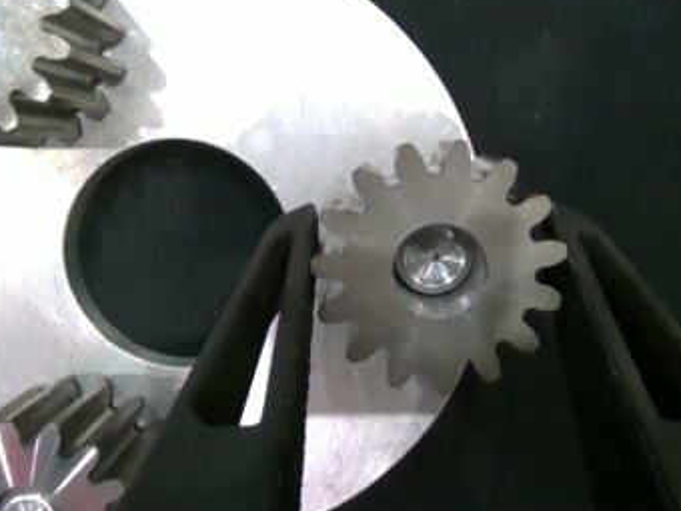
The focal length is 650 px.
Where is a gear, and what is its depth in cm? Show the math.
Location: (435, 265)
Opposite edges: (424, 375), (454, 142)
Size in the image = √((454 - 424)² + (375 - 142)²) = 235 px
True size ≈ 3.7 cm
Depth = focal length · true size / size in the image = 650 · 3.7 / 235 = 10.2 cm
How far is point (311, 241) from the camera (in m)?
0.11
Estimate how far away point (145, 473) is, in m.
0.07
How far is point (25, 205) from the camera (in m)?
0.14
